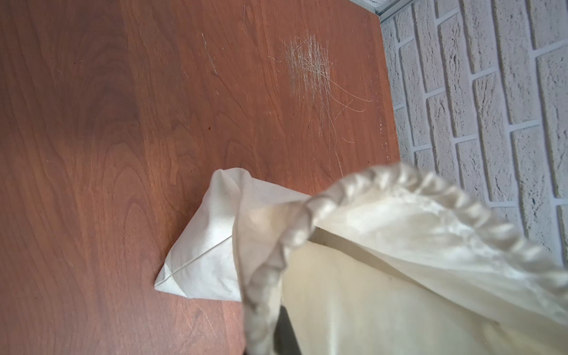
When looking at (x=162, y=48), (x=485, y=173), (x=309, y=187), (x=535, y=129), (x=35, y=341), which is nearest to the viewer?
(x=35, y=341)

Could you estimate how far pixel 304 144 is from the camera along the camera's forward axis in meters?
0.41

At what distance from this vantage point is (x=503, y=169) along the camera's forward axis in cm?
50.5

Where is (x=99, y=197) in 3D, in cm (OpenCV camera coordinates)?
(-19.0, 2.0, 22.2)

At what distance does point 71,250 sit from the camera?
0.20 meters

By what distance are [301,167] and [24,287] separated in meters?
0.35

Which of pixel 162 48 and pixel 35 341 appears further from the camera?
pixel 162 48

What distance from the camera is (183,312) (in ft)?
0.85

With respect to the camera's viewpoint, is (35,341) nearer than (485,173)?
Yes

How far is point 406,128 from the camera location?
651 mm

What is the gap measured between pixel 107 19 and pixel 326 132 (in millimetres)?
350

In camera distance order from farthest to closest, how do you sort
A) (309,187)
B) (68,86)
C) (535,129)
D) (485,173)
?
(485,173)
(535,129)
(309,187)
(68,86)

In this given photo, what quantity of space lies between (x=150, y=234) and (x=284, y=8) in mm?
407

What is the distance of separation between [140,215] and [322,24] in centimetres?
46.6

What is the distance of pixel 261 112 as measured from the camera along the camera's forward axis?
14.06 inches

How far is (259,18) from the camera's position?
0.38 meters

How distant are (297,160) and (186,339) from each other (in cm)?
28.4

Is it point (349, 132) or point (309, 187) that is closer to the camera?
point (309, 187)

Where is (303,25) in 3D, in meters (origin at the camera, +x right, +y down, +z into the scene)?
(0.036, -0.268, 0.440)

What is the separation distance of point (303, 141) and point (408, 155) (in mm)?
395

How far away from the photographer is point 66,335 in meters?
0.20

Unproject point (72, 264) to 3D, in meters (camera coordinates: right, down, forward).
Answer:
(-0.203, 0.078, 0.203)

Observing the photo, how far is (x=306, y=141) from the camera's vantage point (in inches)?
16.24
